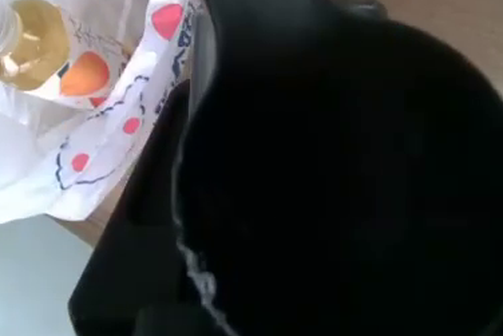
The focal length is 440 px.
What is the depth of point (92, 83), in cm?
34.1
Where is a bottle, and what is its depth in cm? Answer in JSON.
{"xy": [50, 58], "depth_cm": 30.4}
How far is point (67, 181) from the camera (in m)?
0.313
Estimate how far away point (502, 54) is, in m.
0.322
